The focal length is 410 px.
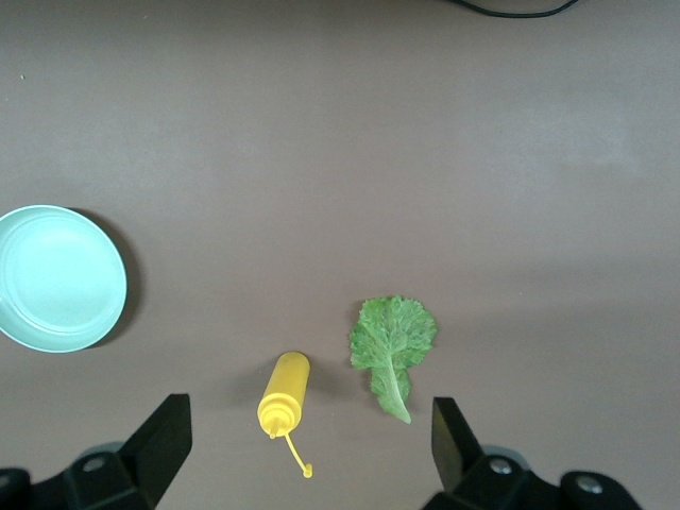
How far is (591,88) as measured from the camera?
52.7cm

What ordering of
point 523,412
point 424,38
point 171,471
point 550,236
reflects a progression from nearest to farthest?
point 171,471
point 424,38
point 550,236
point 523,412

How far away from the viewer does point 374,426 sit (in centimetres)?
59.2

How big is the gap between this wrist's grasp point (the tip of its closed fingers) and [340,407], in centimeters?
45.2

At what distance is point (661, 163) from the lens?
539 mm

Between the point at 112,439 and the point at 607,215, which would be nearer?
the point at 607,215

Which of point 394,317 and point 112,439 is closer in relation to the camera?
point 394,317

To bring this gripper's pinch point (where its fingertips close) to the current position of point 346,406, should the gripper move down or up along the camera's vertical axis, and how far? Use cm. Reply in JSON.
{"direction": "down", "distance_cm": 15.4}

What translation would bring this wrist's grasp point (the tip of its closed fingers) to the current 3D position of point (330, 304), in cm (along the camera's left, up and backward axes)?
(0.5, -0.6, -40.3)

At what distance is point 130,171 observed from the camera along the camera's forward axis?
54.3 cm

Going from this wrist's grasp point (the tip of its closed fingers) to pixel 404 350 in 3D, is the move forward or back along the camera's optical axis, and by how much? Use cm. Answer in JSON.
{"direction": "forward", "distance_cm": 39.2}

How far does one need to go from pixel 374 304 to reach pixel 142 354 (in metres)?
0.334

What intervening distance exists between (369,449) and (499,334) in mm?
252

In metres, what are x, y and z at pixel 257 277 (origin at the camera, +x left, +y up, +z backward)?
(0.116, -0.029, -0.561)

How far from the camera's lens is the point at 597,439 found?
0.595 meters

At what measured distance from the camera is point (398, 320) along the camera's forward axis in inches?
21.76

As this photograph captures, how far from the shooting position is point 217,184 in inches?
21.43

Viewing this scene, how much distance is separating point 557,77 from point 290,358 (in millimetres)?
507

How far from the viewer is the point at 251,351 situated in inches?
22.70

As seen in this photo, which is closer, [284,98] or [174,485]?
[284,98]

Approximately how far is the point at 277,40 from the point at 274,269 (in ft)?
0.967

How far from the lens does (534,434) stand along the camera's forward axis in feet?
1.947

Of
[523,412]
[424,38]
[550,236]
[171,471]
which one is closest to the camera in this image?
[171,471]

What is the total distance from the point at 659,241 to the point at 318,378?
0.505 metres

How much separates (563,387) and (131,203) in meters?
0.654

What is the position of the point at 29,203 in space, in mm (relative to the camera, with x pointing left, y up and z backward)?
(423, 72, -550)

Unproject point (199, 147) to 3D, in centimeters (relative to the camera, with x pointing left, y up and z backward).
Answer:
(18.8, 14.4, -53.8)
